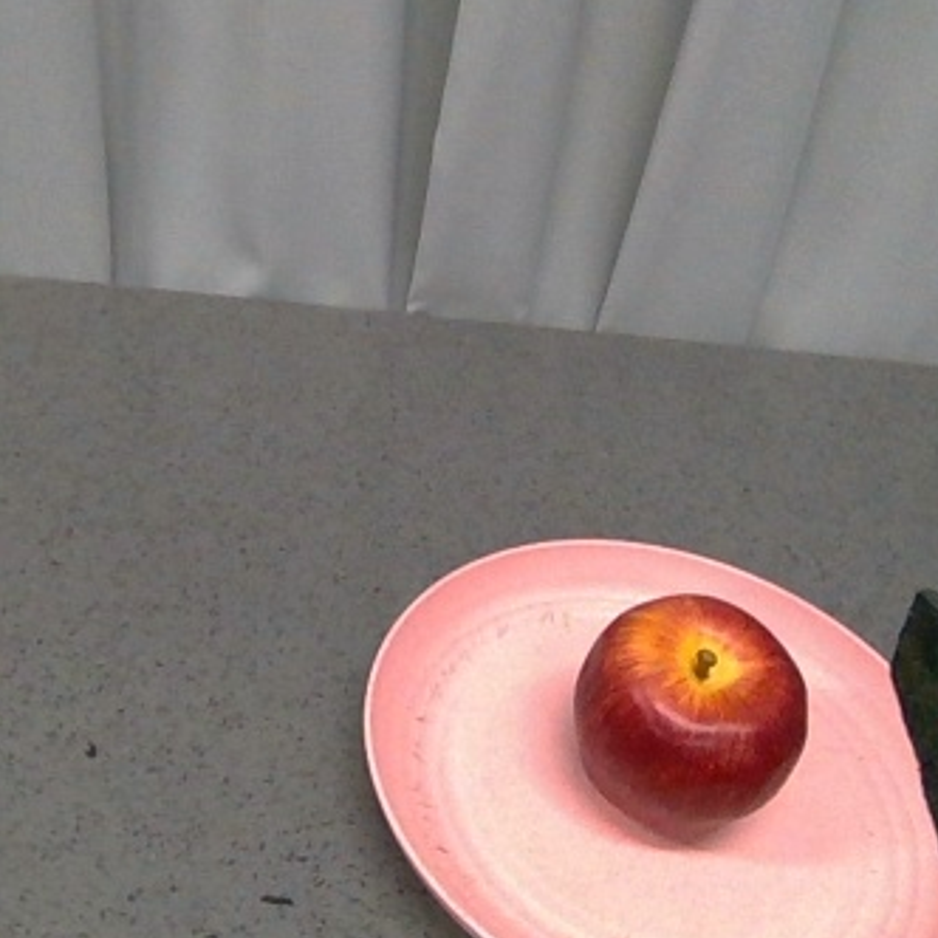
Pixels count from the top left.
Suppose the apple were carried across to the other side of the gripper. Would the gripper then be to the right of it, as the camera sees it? Yes
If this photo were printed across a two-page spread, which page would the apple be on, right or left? Right
